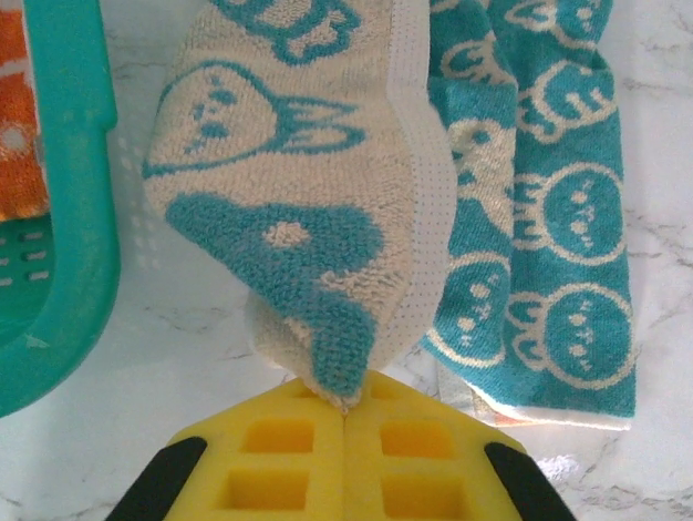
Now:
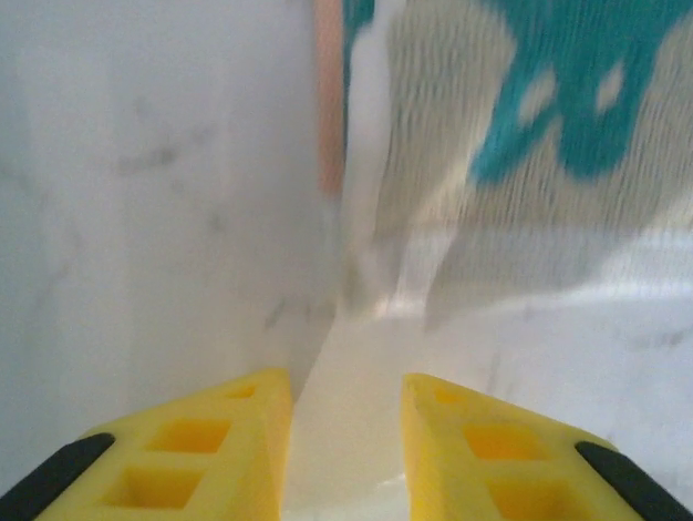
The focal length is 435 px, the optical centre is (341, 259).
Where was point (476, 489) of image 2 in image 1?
on the gripper
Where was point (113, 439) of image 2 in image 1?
on the gripper
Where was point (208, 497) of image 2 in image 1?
on the gripper
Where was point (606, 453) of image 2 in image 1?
on the gripper
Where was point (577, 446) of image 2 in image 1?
on the gripper
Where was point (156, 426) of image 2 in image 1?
on the gripper
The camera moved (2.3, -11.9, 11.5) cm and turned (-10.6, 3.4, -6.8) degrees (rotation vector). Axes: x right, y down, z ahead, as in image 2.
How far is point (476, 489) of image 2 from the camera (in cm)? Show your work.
In image 1: it moves with the camera, so can't triangulate
Depth ≈ 5.5 cm
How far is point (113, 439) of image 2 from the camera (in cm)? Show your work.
In image 1: it moves with the camera, so can't triangulate
Depth ≈ 6.5 cm
